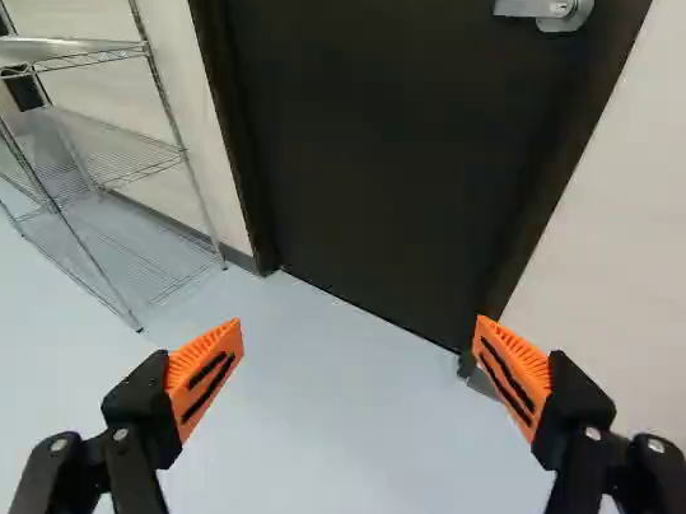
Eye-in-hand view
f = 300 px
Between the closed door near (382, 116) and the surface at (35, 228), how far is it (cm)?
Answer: 224.6 cm
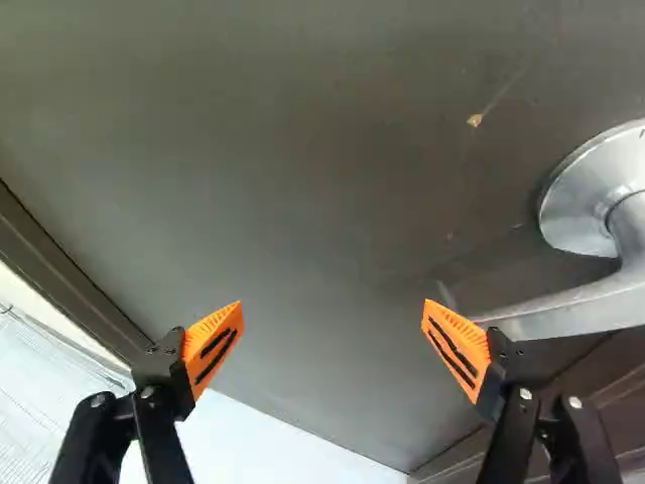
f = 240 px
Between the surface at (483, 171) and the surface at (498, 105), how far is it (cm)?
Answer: 3.7 cm
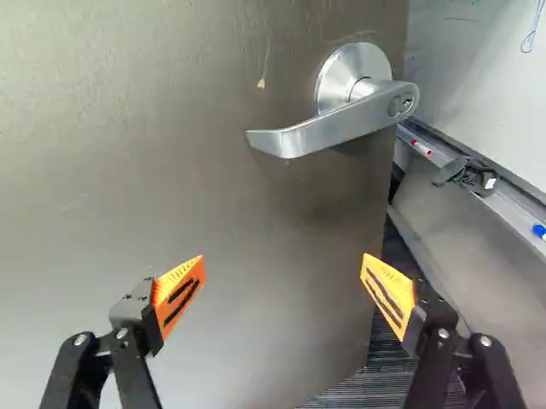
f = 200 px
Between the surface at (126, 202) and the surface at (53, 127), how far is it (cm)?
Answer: 8.9 cm
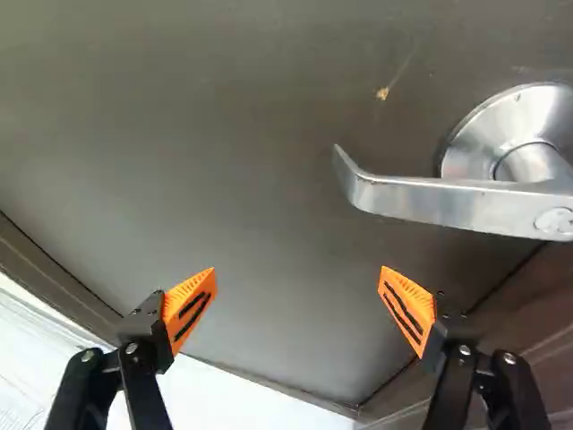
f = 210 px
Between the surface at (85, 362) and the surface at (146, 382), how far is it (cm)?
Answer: 3.4 cm
